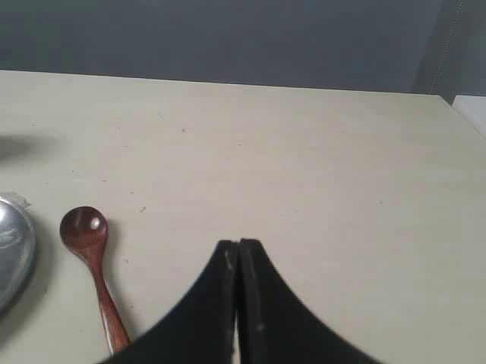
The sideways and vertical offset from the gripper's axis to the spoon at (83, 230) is 14.1cm to the left and 10.2cm down.
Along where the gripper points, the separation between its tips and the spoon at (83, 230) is 20.1cm.
